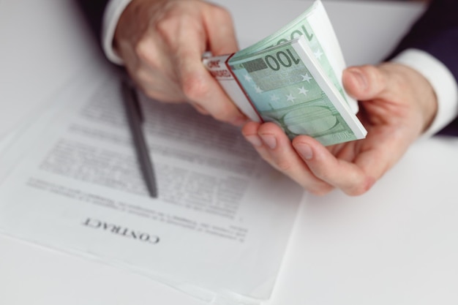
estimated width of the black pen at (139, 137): 1.0 cm.
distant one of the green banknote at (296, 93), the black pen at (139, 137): The black pen.
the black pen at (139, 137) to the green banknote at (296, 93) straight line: 19.4 cm.
